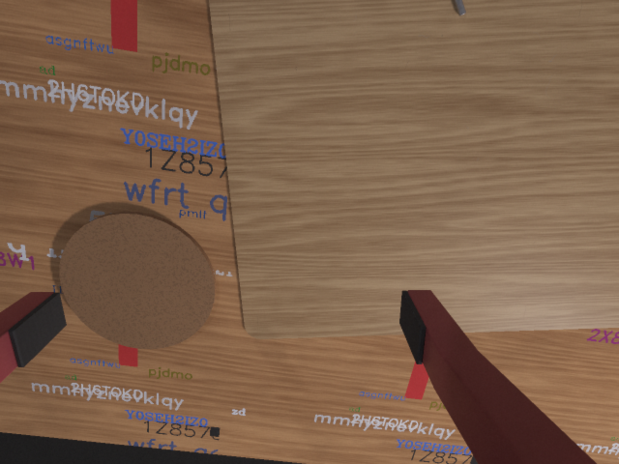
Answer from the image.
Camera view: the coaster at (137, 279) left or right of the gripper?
With the gripper as reference, the coaster at (137, 279) sits to the left.
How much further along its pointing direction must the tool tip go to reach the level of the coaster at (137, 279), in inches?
Ignoring sideways offset, the coaster at (137, 279) is ahead of the fingertips along the gripper's axis by 4.2 inches.
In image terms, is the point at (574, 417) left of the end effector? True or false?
False.
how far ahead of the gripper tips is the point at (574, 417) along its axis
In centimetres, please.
For the fingertips to be even with the point at (574, 417), the arm must advance 11.3 centimetres.
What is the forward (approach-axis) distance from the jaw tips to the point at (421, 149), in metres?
The gripper's remaining advance to be level with the point at (421, 149) is 0.105 metres.
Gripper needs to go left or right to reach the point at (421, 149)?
In the photo, the point at (421, 149) is found to the right of the gripper.
